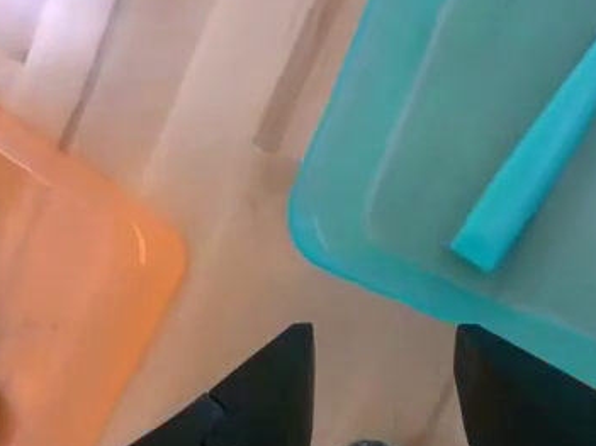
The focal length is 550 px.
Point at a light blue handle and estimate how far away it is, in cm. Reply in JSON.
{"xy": [518, 189], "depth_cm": 20.0}
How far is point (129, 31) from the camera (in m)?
0.257
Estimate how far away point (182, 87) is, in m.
0.250
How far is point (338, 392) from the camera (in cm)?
22.9
